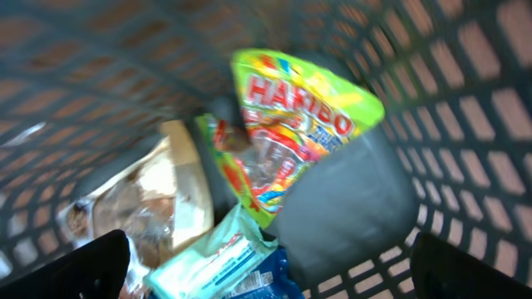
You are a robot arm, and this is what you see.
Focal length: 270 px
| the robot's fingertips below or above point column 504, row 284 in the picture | above |
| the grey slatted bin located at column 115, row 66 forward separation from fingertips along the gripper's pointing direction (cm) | 9.7 |
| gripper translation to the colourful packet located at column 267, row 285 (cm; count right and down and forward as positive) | 0.0, 18.0, 12.1 |
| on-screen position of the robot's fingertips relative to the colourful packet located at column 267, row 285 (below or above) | above |
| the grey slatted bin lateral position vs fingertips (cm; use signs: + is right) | -9.1 |
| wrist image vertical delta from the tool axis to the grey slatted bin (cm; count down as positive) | -4.7 |
